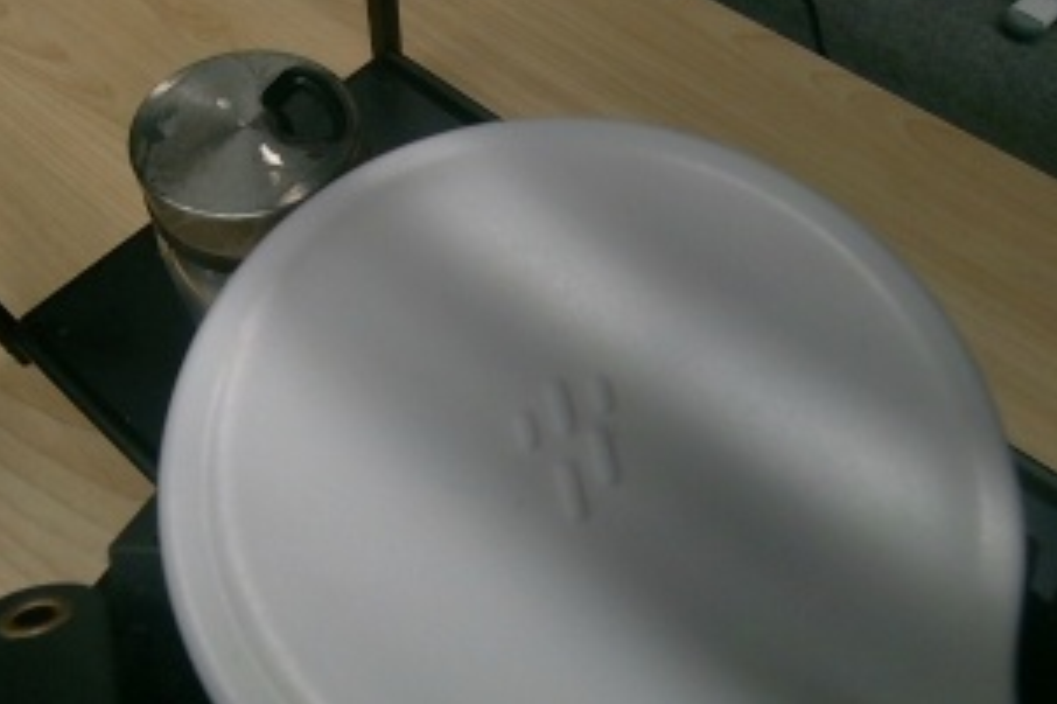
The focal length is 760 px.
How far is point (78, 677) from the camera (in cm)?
6.2
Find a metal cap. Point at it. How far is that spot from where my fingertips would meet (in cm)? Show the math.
Where the fingertips would meet: at (513, 457), depth: about 11.2 cm
Metal cap: at (246, 124), depth: about 17.5 cm
Ahead = object depth - fingertip depth = 17.5 - 11.2 = 6.3 cm
Right of the fingertips: about -5.6 cm
Down from the fingertips: about -7.2 cm
Distance = sqrt(ahead^2 + right^2 + down^2) = sqrt(6.3^2 + (-5.6)^2 + (-7.2)^2) = 11.1 cm
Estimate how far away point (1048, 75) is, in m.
1.274
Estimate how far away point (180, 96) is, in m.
0.178
